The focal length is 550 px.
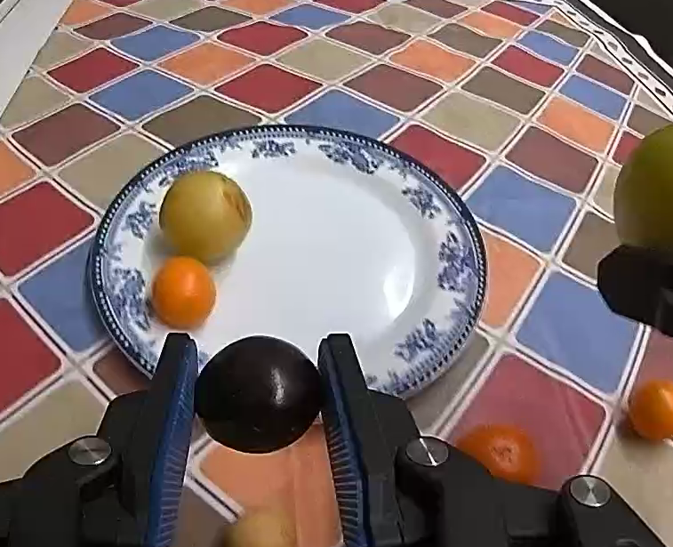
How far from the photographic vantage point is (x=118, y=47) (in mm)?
468

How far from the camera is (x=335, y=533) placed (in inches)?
8.16

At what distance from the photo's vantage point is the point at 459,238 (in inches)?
12.19

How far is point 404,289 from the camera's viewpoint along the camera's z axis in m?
0.293

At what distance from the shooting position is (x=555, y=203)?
0.362 m

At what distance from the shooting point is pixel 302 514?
0.211 m

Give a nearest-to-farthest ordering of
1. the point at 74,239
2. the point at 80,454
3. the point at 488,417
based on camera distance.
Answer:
1. the point at 80,454
2. the point at 488,417
3. the point at 74,239

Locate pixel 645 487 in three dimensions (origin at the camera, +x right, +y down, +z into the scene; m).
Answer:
(0.155, 0.108, 0.225)

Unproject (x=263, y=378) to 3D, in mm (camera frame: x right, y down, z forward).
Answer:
(-14, 20, 103)

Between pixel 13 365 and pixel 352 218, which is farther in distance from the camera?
pixel 352 218

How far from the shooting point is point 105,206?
319 mm

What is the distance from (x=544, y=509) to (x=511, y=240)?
0.907 feet

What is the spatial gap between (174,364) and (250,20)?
51.2 cm

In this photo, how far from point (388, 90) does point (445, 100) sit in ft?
0.164

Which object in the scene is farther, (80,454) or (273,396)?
(273,396)

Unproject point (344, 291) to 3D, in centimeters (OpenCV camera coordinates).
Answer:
(0.4, 0.9, 29.0)

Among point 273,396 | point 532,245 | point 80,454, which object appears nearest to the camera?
point 80,454

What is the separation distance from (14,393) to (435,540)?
0.766 feet

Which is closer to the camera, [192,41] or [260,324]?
[260,324]

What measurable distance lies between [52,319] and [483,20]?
1.853ft

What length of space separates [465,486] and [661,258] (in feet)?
0.275

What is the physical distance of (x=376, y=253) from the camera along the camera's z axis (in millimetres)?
310

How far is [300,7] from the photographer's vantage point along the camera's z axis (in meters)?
0.559
